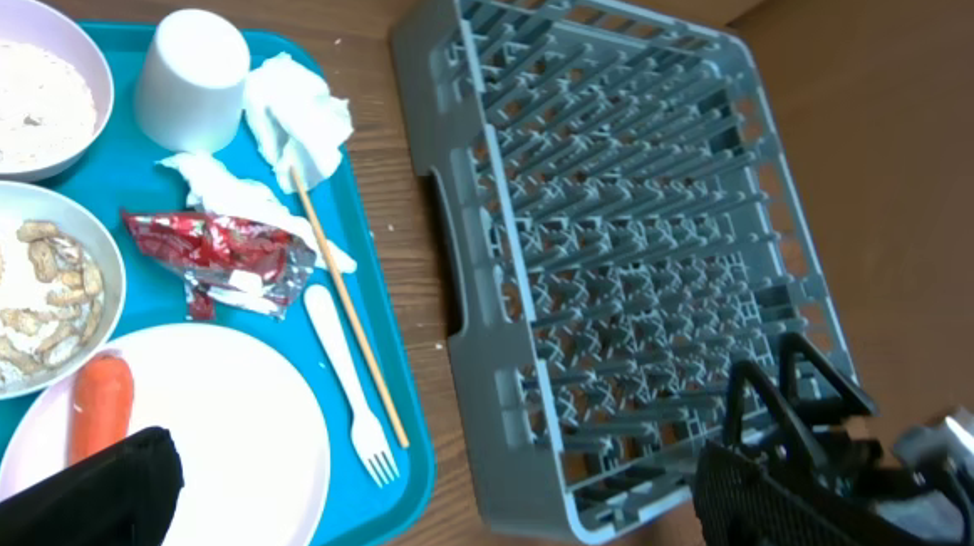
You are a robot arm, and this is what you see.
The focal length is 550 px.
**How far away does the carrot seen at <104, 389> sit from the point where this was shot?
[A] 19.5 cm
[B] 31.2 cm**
B

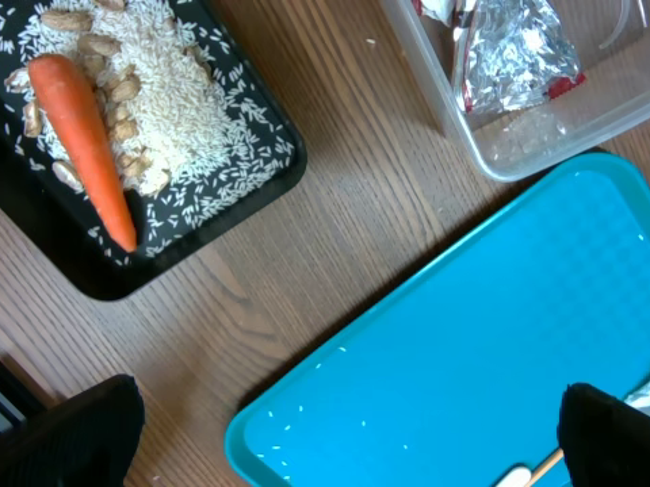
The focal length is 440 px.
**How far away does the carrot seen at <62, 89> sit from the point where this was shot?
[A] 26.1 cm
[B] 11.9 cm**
A

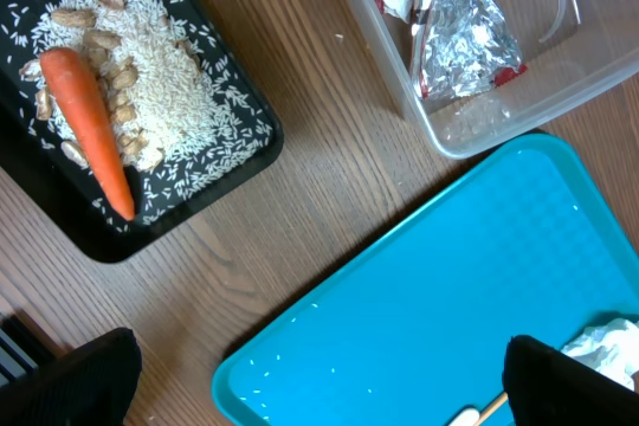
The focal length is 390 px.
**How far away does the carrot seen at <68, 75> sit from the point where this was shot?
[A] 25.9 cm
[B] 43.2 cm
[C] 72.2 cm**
A

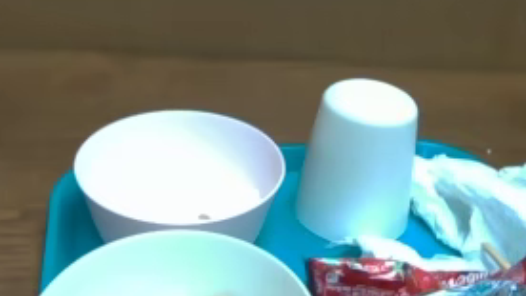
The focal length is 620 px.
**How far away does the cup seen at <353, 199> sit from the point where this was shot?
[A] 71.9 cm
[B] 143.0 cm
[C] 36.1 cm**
C

